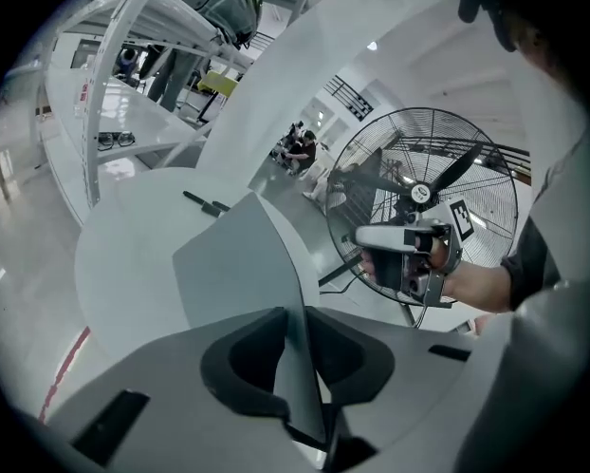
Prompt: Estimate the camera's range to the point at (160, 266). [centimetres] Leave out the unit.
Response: 15.4

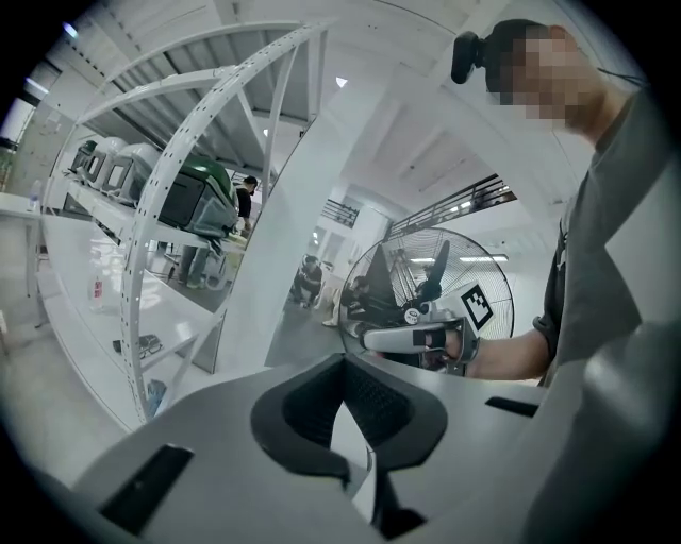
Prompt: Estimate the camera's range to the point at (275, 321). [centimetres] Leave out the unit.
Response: 67.0

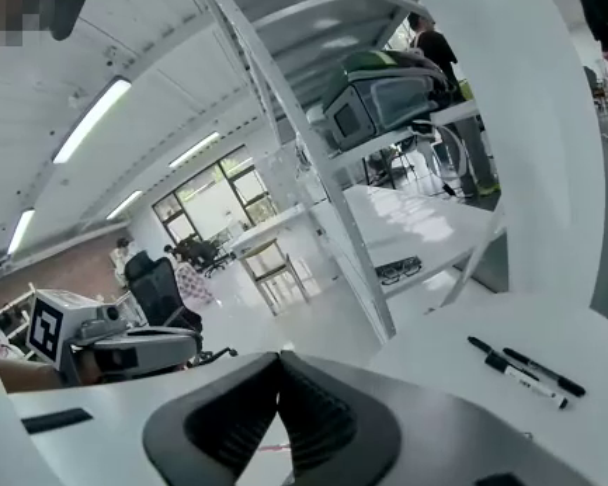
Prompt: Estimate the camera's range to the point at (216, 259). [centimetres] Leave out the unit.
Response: 390.4

